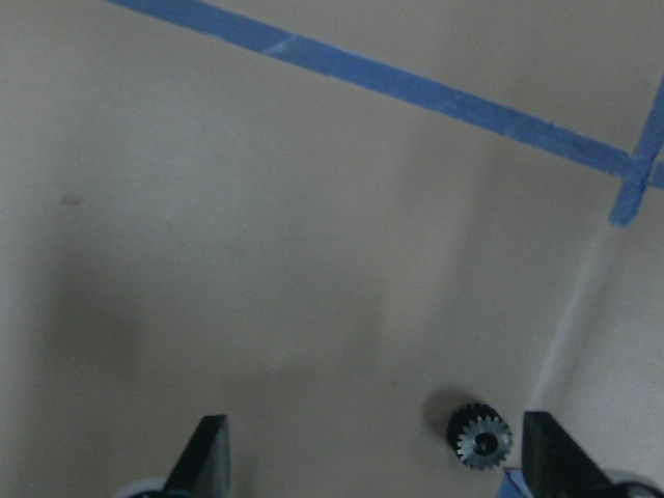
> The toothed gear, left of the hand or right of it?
Right.
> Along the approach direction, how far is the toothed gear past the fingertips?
1.5 cm.
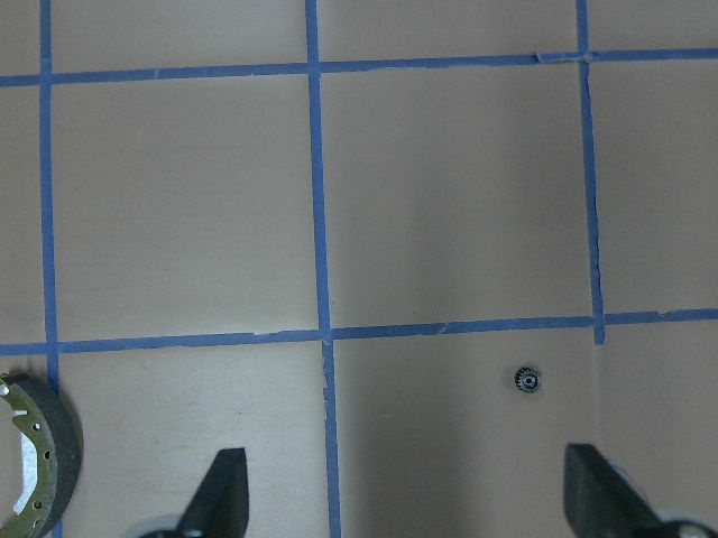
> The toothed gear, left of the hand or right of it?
Right.
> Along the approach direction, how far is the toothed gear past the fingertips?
29.4 cm.
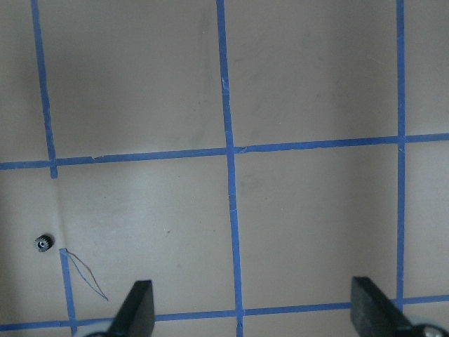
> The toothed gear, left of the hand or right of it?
Left.
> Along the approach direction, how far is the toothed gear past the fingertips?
28.8 cm.
